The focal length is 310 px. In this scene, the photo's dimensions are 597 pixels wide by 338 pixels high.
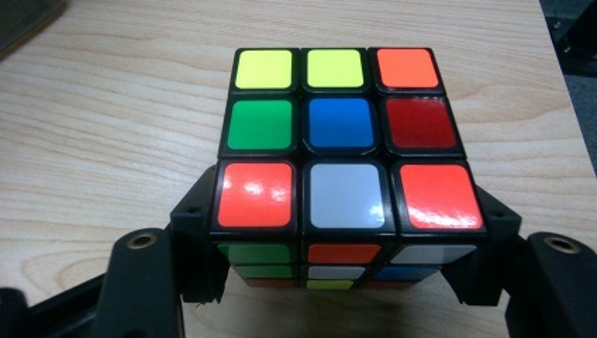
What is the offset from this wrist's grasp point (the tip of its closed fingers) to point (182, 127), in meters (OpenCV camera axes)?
(-0.063, -0.026, 0.031)

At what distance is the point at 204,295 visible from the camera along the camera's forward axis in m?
0.071

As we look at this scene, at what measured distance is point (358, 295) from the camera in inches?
4.12

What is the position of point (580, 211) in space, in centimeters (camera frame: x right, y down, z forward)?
(11.0, 1.7, 11.8)

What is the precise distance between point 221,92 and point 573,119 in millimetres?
168

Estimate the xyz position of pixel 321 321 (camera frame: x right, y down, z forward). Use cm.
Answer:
(0.8, 5.0, 10.0)

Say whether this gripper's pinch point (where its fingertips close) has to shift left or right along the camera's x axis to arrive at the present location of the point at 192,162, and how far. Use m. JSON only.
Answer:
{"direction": "left", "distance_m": 0.055}

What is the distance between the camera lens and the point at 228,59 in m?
0.167

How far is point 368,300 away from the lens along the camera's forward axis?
0.103 m

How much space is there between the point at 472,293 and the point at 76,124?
17.2 cm

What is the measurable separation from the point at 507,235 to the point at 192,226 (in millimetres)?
65

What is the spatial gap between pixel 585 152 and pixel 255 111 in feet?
0.487

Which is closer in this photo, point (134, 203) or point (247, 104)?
point (247, 104)

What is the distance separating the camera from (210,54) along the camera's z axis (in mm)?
170

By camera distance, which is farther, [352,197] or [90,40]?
[90,40]

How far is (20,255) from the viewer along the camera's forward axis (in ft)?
0.375

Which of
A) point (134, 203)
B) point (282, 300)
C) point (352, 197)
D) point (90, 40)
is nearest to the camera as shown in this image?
point (352, 197)

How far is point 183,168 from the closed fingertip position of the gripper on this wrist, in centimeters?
6.2

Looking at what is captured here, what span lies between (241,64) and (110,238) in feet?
0.293

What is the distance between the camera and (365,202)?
0.056 metres

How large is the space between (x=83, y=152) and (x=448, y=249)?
0.150 meters

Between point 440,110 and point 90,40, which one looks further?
point 90,40

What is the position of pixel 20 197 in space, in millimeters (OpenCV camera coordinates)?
(-116, 12, 127)

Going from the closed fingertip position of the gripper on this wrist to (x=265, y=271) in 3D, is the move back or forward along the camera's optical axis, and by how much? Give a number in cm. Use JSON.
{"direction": "back", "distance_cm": 3.9}

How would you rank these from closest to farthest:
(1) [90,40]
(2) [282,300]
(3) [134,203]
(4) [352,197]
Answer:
(4) [352,197]
(2) [282,300]
(3) [134,203]
(1) [90,40]

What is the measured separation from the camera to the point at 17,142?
0.463ft

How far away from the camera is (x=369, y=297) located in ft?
0.341
